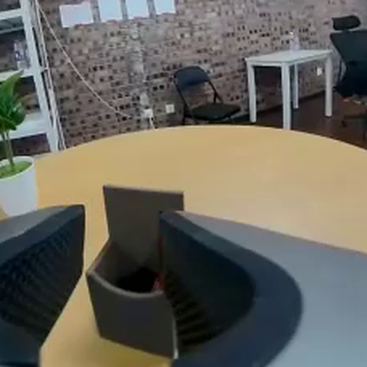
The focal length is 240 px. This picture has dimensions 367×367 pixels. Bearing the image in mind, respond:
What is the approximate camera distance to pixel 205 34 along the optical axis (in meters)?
2.153

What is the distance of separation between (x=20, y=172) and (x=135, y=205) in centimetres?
31.3

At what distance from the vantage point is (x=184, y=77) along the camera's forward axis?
2043mm

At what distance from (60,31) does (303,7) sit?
9.704 feet

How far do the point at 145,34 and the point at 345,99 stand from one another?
261.1 cm

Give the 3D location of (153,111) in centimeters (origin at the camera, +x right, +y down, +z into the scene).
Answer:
(-28.1, -69.1, 232.5)

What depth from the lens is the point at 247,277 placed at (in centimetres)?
7.0

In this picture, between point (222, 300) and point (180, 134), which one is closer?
point (222, 300)

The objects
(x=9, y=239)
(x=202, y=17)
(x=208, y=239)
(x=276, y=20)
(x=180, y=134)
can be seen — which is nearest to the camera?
(x=9, y=239)

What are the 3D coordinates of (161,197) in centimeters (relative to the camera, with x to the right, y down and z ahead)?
(-1.9, 1.2, 22.5)

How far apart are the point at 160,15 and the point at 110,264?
2319mm

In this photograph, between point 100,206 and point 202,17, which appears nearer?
point 100,206

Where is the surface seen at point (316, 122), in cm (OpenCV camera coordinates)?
(141.5, -54.4, 248.0)

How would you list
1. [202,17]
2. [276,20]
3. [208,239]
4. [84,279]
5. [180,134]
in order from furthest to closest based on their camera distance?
[276,20] > [202,17] > [180,134] > [84,279] > [208,239]

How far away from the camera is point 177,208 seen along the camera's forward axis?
0.225 metres

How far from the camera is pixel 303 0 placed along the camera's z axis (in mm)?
2463

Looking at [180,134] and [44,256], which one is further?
[180,134]

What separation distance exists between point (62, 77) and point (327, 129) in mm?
2617

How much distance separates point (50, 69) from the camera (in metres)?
1.786

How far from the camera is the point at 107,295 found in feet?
0.734

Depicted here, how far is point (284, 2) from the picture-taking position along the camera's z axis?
7.738ft

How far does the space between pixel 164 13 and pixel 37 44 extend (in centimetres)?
124.5

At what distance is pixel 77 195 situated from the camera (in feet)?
1.671
